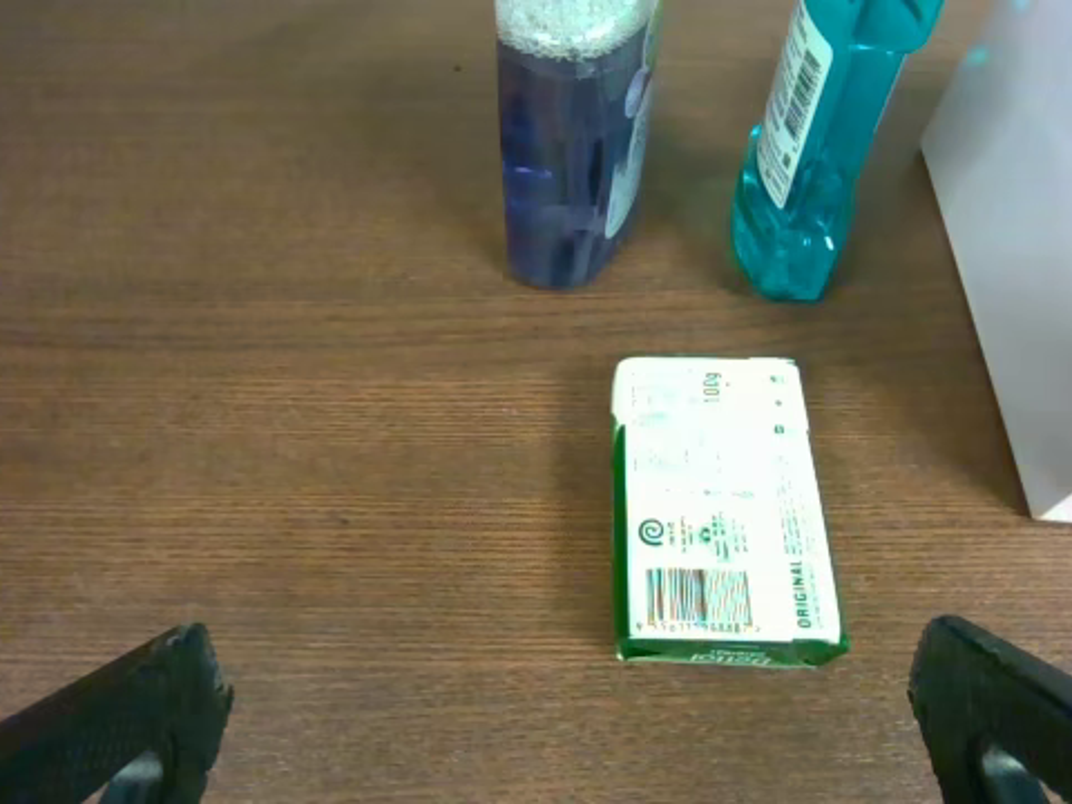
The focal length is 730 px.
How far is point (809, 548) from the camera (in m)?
0.187
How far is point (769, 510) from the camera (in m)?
0.193
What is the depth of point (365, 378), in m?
0.247
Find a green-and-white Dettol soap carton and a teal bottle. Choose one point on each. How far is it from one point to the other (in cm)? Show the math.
Green-and-white Dettol soap carton: pixel (724, 584), depth ≈ 18.2 cm
Teal bottle: pixel (854, 36), depth ≈ 19.6 cm
Offset in the image plane ≈ 15.0 cm
Depth offset = 19.6 - 18.2 = 1.4 cm
Distance = √(offset in the image plane² + depth offset²) = √(15.0² + 1.4²) = 15.1 cm
